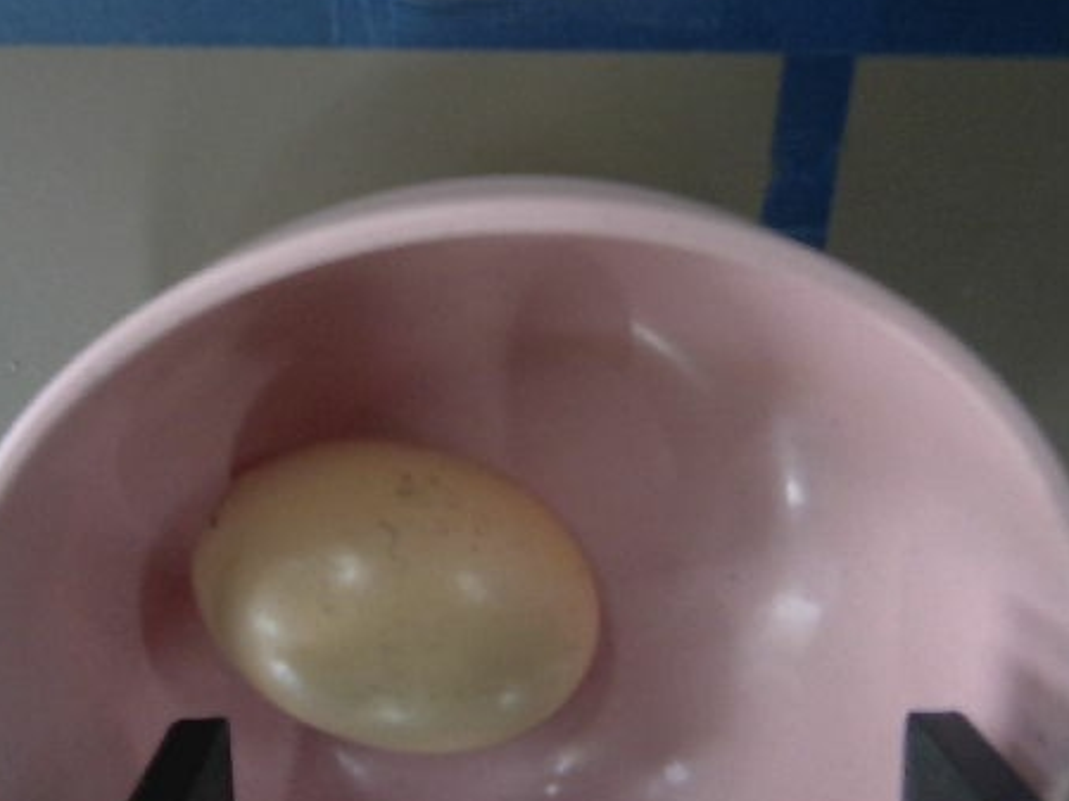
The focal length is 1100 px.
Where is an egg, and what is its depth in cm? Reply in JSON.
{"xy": [386, 585], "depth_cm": 14.7}
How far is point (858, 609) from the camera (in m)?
0.155
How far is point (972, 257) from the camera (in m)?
0.161
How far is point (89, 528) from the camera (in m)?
0.140
